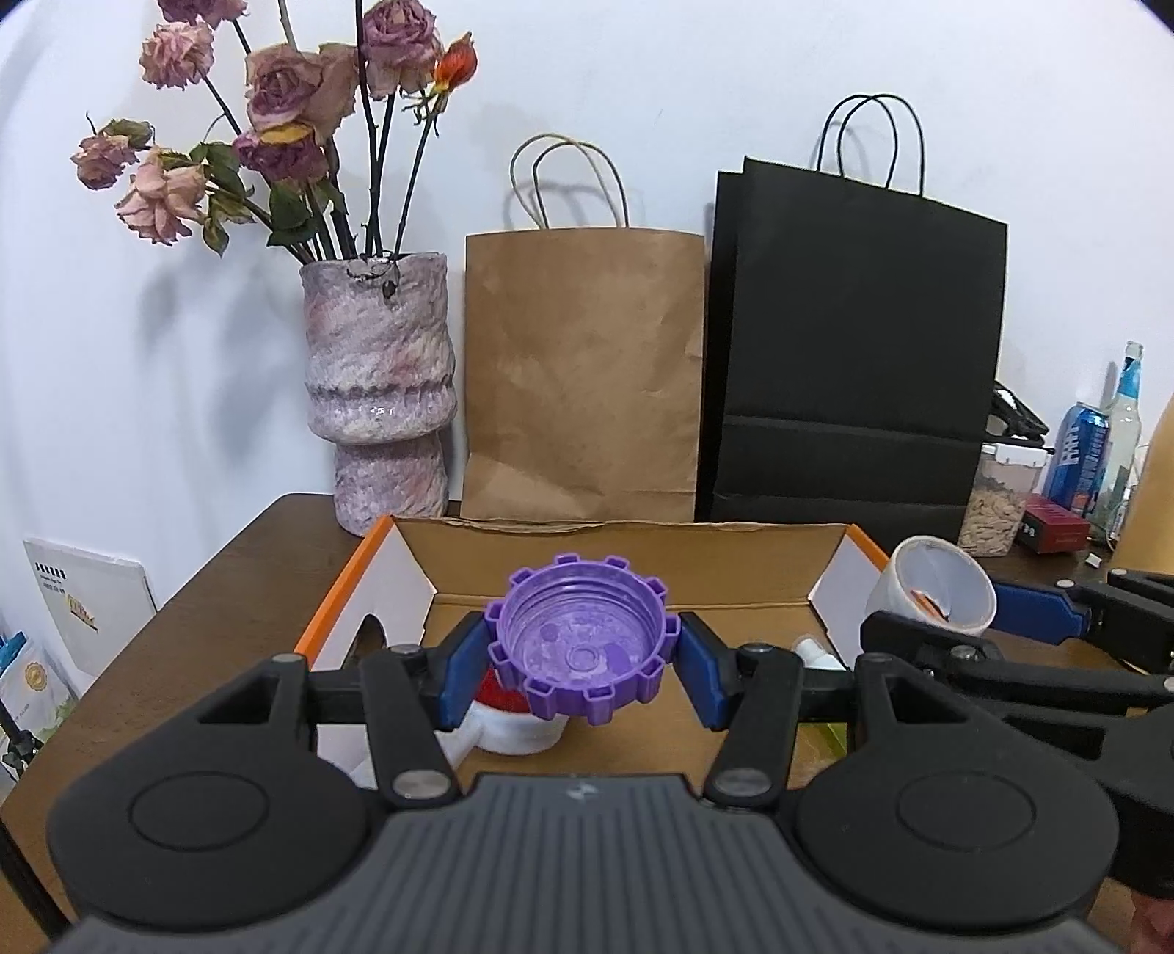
Along the camera's depth axis, the purple notched lid located at [582, 646] relative to the black paper bag located at [858, 352] is closer.
In this photo, the way the brown paper bag located at [582, 374] must go, left or right, to reach the black paper bag located at [858, 352] is right.
the depth move for the brown paper bag located at [582, 374] to reach the purple notched lid located at [582, 646], relative to the camera, is closer
In this photo, the way the purple notched lid located at [582, 646] must go, left or right, to reach the black paper bag located at [858, 352] is right.
Looking at the image, the brown paper bag located at [582, 374] is positioned relative to the purple notched lid located at [582, 646] in this vertical direction: up.
In this shot, the vertical image direction of the purple notched lid located at [582, 646] with respect to the black paper bag located at [858, 352] is down.
